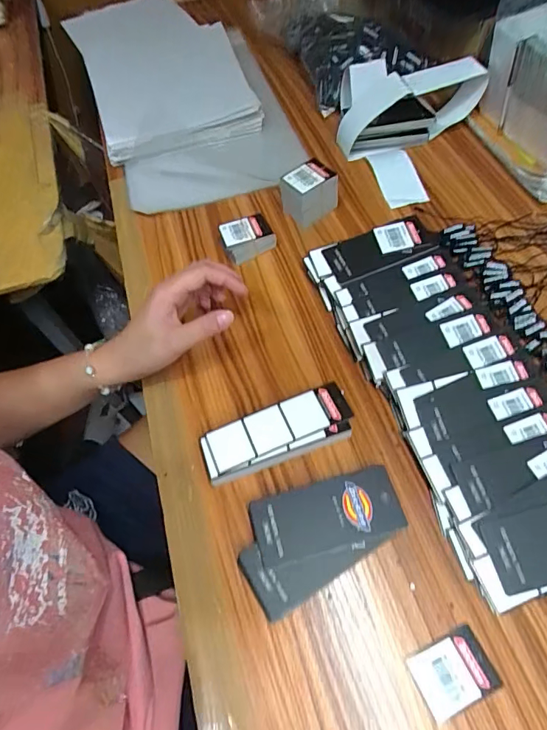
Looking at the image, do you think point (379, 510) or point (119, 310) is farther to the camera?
point (119, 310)

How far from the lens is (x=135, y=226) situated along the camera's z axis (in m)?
0.516

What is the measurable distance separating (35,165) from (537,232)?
2.093 feet

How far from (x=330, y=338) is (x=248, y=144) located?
34.7cm

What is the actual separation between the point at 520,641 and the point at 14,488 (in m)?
0.339

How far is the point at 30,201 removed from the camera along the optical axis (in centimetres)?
54.9

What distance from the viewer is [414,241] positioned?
1.454 ft

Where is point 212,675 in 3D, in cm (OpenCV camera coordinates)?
(-4.1, 21.1, 29.5)

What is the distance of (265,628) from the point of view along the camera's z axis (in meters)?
0.305

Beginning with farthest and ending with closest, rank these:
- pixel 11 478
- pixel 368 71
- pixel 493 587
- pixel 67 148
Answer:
1. pixel 67 148
2. pixel 368 71
3. pixel 493 587
4. pixel 11 478

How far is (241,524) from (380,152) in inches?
19.35

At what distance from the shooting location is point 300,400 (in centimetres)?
36.4

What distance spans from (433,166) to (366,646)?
56.2cm

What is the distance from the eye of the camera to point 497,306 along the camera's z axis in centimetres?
42.5

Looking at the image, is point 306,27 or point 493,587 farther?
point 306,27

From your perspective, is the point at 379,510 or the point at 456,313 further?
the point at 456,313

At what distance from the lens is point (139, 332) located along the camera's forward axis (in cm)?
36.4

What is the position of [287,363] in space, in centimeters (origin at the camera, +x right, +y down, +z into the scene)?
(1.4, -0.1, 41.8)

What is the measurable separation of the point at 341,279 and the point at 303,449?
0.594 feet

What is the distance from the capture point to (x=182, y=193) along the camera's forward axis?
1.938 feet

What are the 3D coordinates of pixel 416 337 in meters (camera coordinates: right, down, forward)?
(0.129, -0.025, 0.390)

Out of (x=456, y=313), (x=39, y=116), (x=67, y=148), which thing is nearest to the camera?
(x=456, y=313)

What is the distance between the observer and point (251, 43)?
813 millimetres
